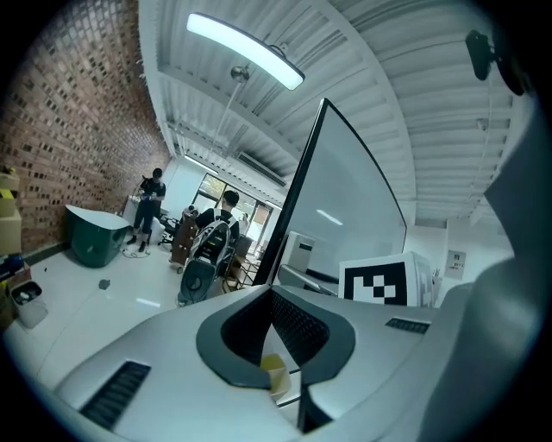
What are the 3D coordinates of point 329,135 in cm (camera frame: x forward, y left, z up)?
(35.1, -17.6, 25.1)

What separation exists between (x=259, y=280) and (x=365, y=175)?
1.801ft

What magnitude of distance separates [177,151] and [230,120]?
2.849 meters

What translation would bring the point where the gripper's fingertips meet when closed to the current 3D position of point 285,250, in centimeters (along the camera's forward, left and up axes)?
(12.7, -1.5, -1.1)

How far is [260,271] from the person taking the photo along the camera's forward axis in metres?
0.241

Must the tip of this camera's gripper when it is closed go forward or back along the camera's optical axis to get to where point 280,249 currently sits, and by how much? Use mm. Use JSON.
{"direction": "forward", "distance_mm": 144}

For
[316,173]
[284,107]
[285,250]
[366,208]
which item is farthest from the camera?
[284,107]

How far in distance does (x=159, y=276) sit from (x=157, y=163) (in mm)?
3232

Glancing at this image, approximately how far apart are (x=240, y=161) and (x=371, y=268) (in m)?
3.151

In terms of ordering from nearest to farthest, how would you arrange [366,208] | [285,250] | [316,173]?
[285,250] → [316,173] → [366,208]

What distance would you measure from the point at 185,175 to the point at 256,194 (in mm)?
2605

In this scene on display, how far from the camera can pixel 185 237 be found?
2008 mm

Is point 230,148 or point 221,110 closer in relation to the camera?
point 221,110

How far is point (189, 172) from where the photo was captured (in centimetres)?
397.4

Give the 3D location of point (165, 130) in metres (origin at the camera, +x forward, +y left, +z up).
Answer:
(2.287, 2.652, 2.094)

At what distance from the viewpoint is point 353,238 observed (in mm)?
415

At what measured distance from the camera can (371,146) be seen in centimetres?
152.9

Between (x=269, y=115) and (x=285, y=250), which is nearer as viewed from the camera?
(x=285, y=250)

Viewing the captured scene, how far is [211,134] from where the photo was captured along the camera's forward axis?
269.4 cm

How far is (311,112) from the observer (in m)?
1.460

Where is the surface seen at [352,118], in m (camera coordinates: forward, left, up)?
(1.283, -1.005, 1.246)

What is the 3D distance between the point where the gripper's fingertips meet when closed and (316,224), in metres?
0.234

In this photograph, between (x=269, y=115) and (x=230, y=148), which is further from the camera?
(x=230, y=148)

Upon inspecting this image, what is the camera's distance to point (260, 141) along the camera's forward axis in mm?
2470

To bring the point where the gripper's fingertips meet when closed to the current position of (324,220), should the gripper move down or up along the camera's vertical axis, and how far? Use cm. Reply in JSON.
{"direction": "up", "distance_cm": 4.2}

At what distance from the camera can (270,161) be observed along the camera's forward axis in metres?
3.081

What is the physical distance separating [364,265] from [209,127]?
11.451 ft
